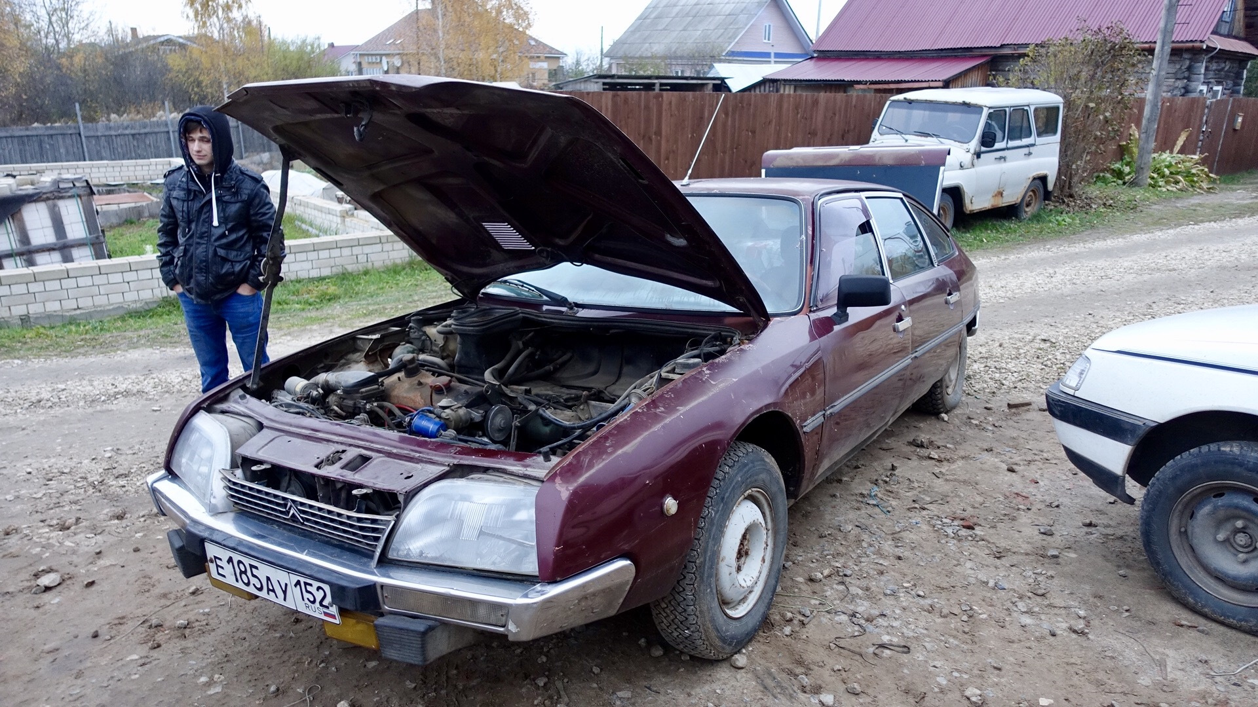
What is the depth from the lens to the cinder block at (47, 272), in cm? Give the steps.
Edges: (29, 275), (66, 271)
Physical size parallel to the image plane ≈ 36.6 cm
Size in pixels = √((66 - 29)² + (275 - 271)²) = 37 px
Focal length ≈ 830 px
Depth = focal length × physical size / size in pixels = 830 × 36.6 / 37 = 821.0 cm
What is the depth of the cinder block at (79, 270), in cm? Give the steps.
Edges: (64, 271), (99, 267)
Physical size parallel to the image plane ≈ 34.3 cm
Size in pixels = √((99 - 64)² + (271 - 267)²) = 35 px
Depth = focal length × physical size / size in pixels = 830 × 34.3 / 35 = 813.4 cm
